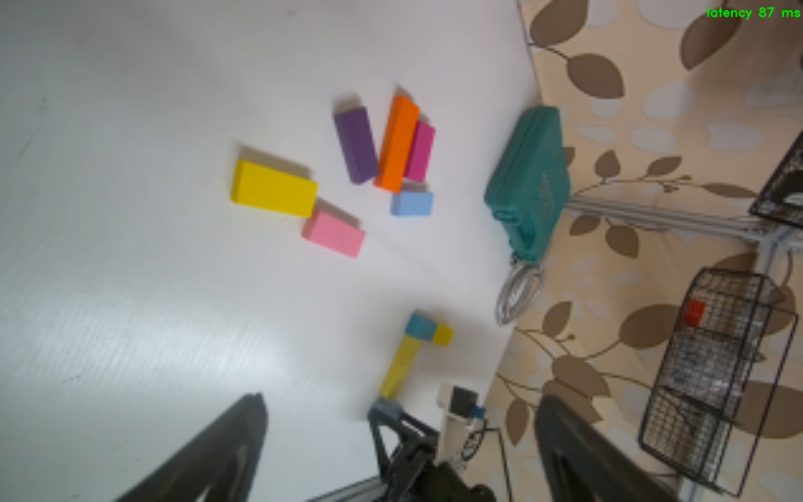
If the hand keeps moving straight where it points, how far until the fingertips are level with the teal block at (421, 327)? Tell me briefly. Approx. 0.262 metres.
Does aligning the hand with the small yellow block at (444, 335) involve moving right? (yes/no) yes
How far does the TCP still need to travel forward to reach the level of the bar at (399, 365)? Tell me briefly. 0.231 metres.
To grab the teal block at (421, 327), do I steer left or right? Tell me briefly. For the teal block at (421, 327), it's right.
